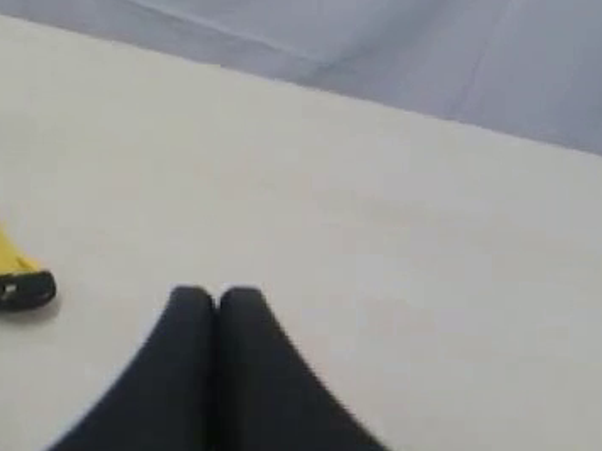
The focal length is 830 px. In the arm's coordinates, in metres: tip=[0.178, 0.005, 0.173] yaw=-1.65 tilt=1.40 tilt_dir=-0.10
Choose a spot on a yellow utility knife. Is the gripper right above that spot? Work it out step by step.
Yellow utility knife: pixel (11, 282)
Where the gripper would land: below the image
Offset right in the image ≈ -0.063 m
Offset up in the image ≈ 0.231 m
Image right, in the arm's axes = (cos(yaw), sin(yaw)) = (cos(-1.65), sin(-1.65)) = (-0.079, -0.997)
Image up, in the arm's axes = (-sin(yaw), cos(yaw)) = (0.997, -0.079)
Move = offset right × image right + offset up × image up = -0.063 × (-0.079, -0.997) + 0.231 × (0.997, -0.079) = (0.235, 0.045) m
New position = tip + move = (0.178, 0.005) + (0.235, 0.045) = (0.413, 0.050) m
Distance to move = √(0.235² + 0.045²) = 0.239 m
Lined up (within 0.02 m)? 0.239 ≥ 0.02, so no
